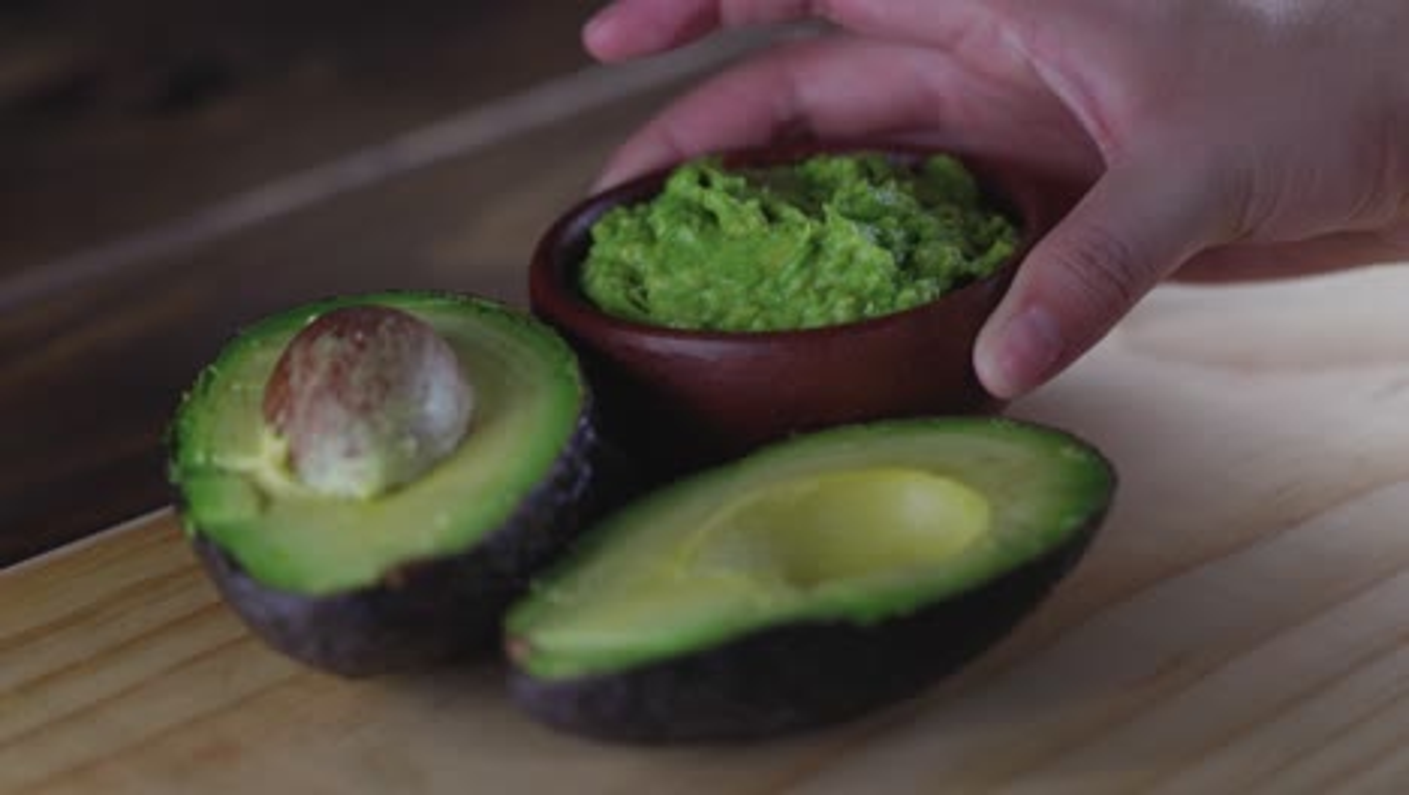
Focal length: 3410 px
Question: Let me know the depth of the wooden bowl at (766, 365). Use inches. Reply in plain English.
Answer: About 24.7 in.

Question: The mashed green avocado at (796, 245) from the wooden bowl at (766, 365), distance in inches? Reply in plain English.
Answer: It comes to 1.1 in.

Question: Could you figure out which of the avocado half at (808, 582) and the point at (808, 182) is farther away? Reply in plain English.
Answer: I'd go with the point at (808, 182).

